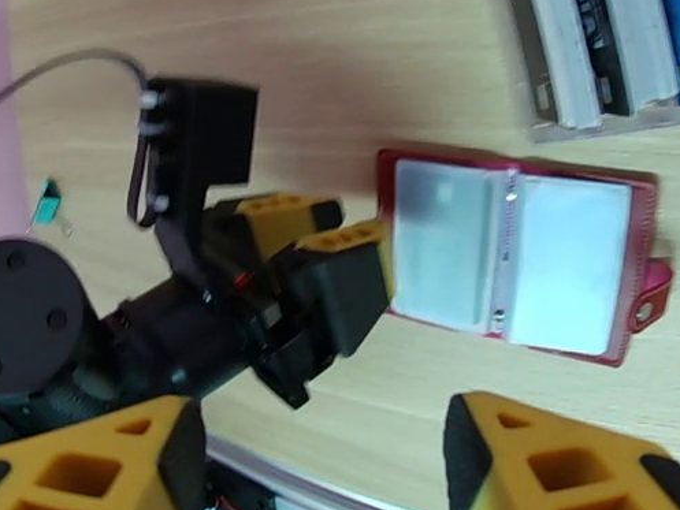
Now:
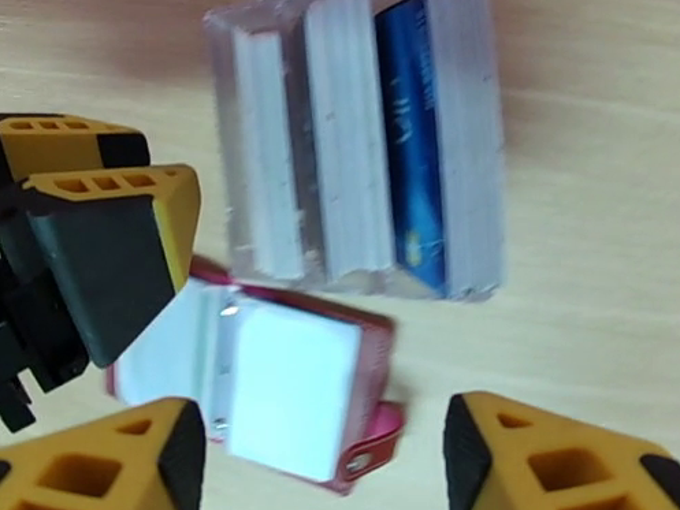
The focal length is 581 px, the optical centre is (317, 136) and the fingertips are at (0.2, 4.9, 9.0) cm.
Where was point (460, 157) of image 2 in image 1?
out of view
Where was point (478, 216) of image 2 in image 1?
out of view
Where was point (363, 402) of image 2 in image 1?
[635, 262]
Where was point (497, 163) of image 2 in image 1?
out of view
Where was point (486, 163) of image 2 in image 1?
out of view
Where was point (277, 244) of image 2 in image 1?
[576, 97]
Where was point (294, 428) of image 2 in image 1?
[572, 302]
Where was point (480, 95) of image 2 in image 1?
out of view
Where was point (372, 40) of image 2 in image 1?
out of view
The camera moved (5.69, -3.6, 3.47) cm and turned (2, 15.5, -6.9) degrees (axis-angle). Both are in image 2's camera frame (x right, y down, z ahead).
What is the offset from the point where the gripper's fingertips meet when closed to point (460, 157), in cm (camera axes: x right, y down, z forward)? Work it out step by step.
Same point in image 1: out of view, so can't triangulate
Estimated depth ≈ 15.1 cm
Right of the camera = (x - centre x) · depth / focal length = (460 - 317) · 15.1 / 581 = 3.7 cm
Down from the camera = (y - centre y) · depth / focal length = (157 - 136) · 15.1 / 581 = 0.5 cm
From the fingertips = (right, down, depth) - fingertips = (3.7, 0.5, 15.1) - (0.2, 4.9, 9.0) = (3.5, -4.4, 6.1) cm
Between the fingers? no
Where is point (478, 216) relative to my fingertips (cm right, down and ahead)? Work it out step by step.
Same point in image 1: out of view, so can't triangulate
Estimated depth ≈ 15.2 cm
Right of the camera ≈ 4.4 cm
Down from the camera ≈ 2.2 cm
From the fingertips = (right, down, depth) - fingertips = (4.4, 2.2, 15.2) - (0.2, 4.9, 9.0) = (4.2, -2.7, 6.2) cm
Between the fingers? no
